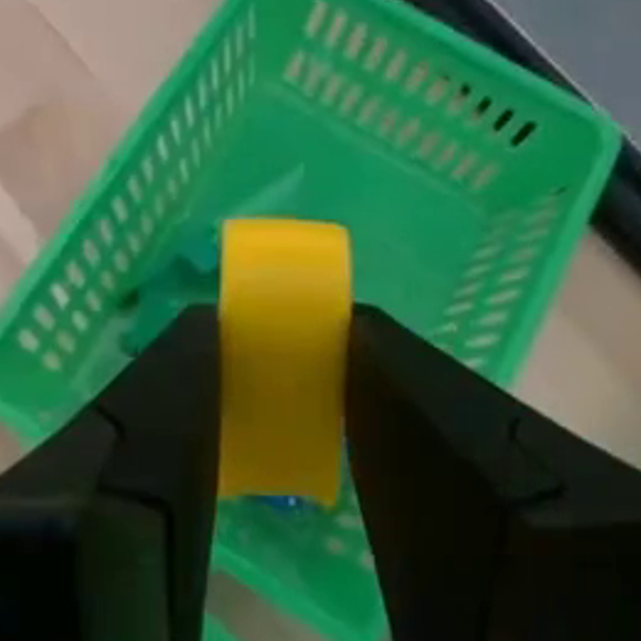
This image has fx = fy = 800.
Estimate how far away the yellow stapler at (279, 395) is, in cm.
10.3
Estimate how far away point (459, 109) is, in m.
0.239
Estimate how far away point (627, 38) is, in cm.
96.2
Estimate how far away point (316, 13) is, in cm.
23.9
